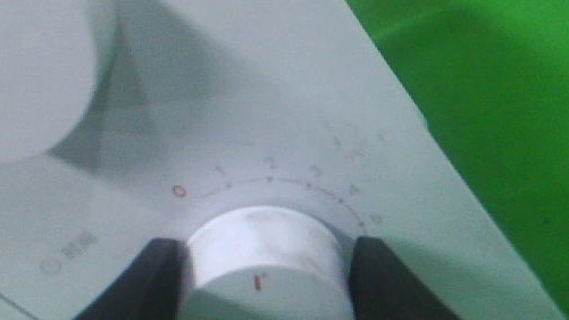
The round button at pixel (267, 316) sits 14 mm from the gripper's fingertips.
